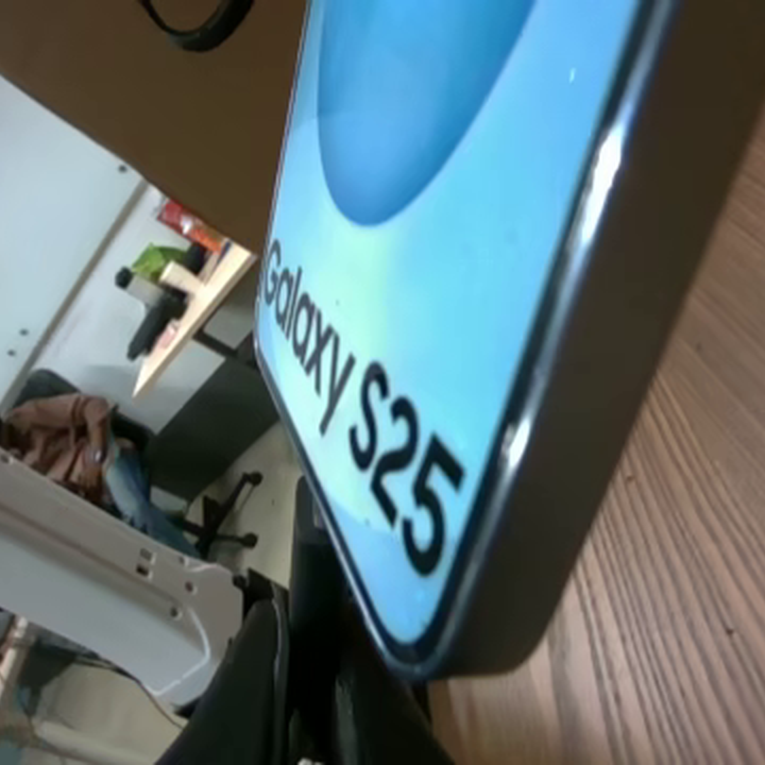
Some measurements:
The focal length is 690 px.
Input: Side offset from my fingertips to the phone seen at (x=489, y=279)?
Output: 0.4 inches right, approximately.
